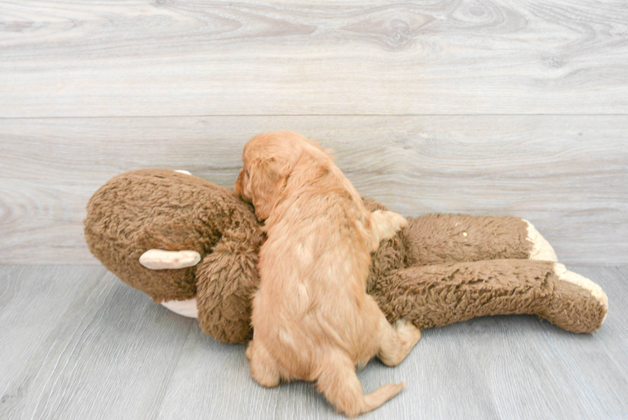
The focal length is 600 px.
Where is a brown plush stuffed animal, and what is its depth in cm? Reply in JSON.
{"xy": [403, 277], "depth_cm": 66.6}
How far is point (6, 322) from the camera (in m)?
0.716
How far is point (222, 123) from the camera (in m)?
0.714
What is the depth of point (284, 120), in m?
0.711
